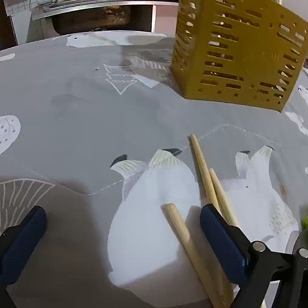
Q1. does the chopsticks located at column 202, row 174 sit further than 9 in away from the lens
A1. No.

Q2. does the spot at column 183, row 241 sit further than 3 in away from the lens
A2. Yes.

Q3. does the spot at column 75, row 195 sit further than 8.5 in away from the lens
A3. No.

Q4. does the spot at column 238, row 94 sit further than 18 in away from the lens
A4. No.

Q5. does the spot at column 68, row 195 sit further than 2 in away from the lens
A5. Yes.

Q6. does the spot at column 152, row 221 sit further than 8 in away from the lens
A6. No.

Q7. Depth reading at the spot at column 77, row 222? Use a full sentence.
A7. The depth of the spot at column 77, row 222 is 4.1 in.

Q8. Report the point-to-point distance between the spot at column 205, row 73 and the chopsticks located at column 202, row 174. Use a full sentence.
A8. The segment joining the spot at column 205, row 73 and the chopsticks located at column 202, row 174 has a length of 4.0 in.

